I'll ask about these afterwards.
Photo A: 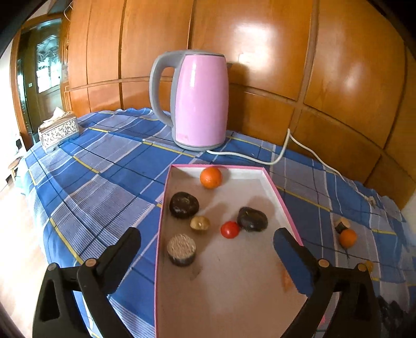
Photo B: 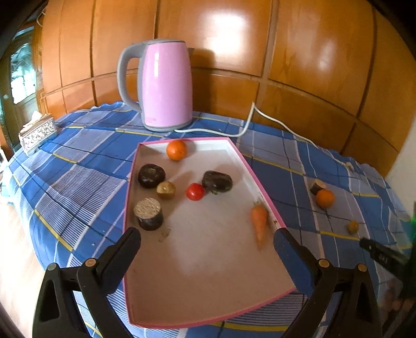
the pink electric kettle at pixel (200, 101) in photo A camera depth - 32 centimeters.
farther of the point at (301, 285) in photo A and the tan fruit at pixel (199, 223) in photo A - The tan fruit at pixel (199, 223) in photo A.
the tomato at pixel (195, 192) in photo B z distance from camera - 22 centimeters.
